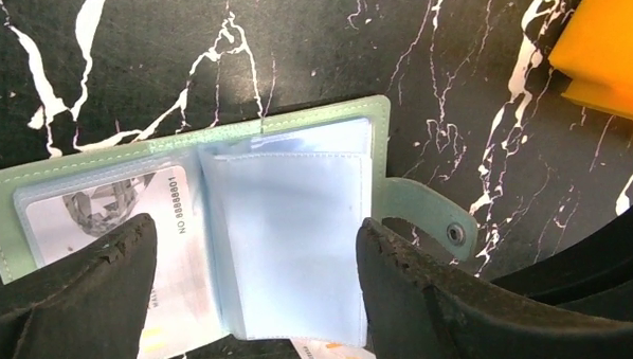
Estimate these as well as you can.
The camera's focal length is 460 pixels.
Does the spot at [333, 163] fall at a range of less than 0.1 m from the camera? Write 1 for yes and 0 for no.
0

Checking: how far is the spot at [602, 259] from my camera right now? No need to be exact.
0.15 m

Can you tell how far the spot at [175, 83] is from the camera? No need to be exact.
0.15 m

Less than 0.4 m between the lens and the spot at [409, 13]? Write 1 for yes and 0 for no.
1

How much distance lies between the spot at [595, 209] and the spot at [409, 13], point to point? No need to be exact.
0.21 m

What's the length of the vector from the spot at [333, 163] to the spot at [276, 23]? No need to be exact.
0.05 m

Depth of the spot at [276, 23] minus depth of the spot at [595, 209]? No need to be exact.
-0.16 m

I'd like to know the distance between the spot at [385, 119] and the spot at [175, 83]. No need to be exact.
0.09 m

